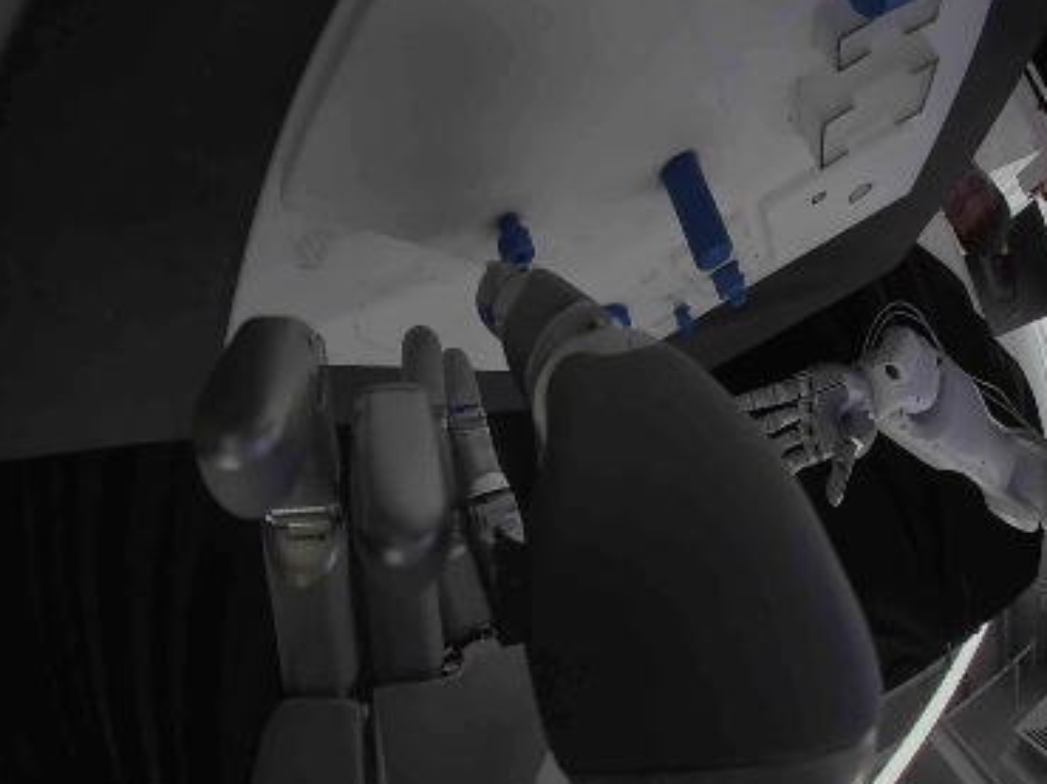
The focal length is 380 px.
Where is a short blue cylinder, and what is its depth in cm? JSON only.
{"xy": [683, 176], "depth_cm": 13.3}
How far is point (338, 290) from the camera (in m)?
0.144
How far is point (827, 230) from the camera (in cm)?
27.9
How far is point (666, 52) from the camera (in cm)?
9.0
